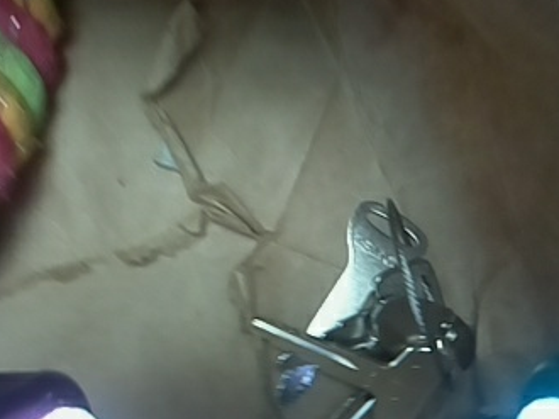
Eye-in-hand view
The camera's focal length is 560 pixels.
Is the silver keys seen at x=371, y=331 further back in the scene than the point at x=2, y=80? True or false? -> true
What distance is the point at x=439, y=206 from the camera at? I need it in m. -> 0.158 m
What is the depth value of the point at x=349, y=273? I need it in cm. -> 15.6 cm
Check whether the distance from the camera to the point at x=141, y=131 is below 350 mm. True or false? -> true
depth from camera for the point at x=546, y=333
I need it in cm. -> 13.9 cm
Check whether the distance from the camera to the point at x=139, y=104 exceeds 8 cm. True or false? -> true
